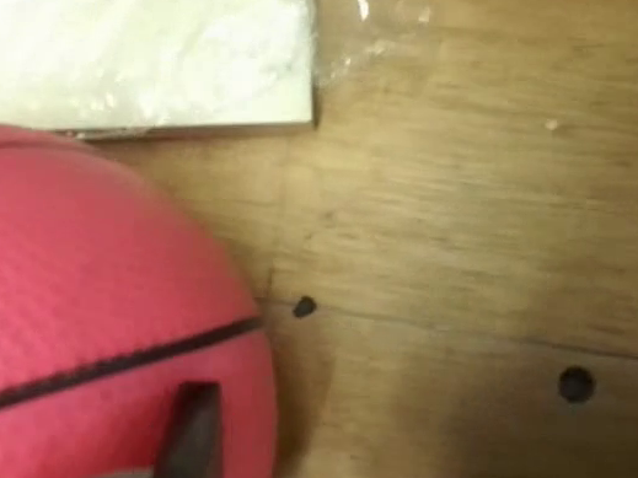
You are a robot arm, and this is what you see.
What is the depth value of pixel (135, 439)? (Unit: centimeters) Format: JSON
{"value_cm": 15.3}
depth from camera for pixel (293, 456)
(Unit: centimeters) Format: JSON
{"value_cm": 22.9}
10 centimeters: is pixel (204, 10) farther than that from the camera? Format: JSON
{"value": true}
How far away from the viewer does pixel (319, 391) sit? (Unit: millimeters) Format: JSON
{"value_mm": 229}
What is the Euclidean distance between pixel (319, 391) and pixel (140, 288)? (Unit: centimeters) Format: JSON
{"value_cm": 8.2}
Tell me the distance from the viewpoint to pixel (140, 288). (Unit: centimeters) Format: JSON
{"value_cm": 16.1}
